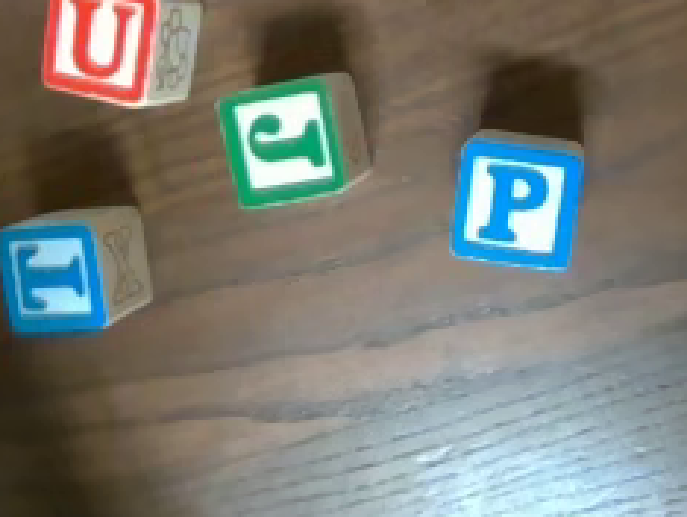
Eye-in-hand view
[INFO] real distance the blue cube at (521, 171) to the red-faced cube at (121, 24): 4 inches
